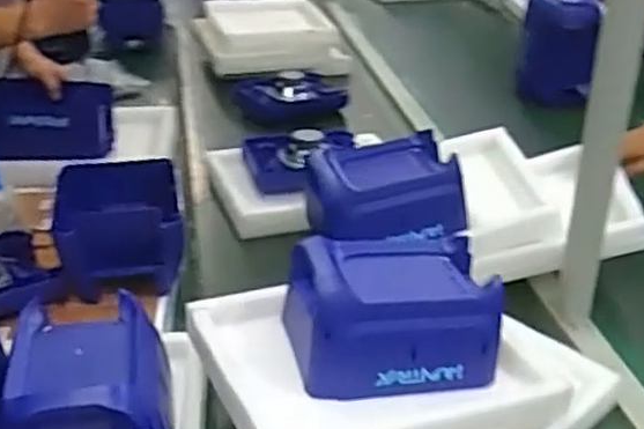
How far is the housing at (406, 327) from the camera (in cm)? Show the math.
Edge pixels: (282, 318), (503, 318)
True span: about 24.7 cm
Span in pixels = 503 - 282 = 221 px
Focal length: about 790 px
Distance = focal length * true span / span in pixels = 790 * 24.7 / 221 = 88.3 cm
